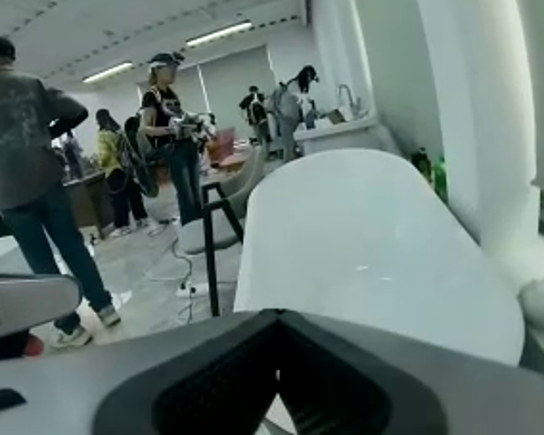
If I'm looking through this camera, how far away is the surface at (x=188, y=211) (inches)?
Roughly 87.2 inches
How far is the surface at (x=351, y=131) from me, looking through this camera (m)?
Roughly 1.565 metres
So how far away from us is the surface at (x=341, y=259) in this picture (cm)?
Roughly 125.9 centimetres
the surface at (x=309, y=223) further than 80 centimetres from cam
Yes
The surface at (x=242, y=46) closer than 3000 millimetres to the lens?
No
